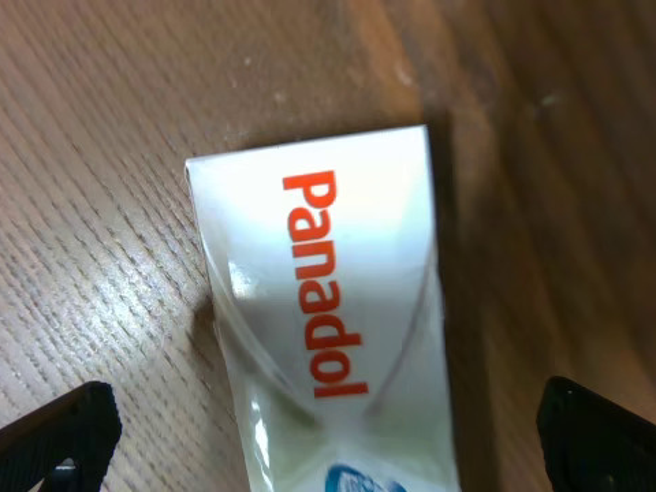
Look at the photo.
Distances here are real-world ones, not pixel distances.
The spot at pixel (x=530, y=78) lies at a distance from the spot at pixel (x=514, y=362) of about 78 mm.
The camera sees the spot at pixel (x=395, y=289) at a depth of 92 mm.
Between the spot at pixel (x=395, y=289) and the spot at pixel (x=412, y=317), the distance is 7 mm.
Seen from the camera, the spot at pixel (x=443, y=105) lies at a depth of 118 mm.
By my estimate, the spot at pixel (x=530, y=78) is 117 mm from the camera.
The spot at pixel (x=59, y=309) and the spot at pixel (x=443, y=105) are 119 mm apart.
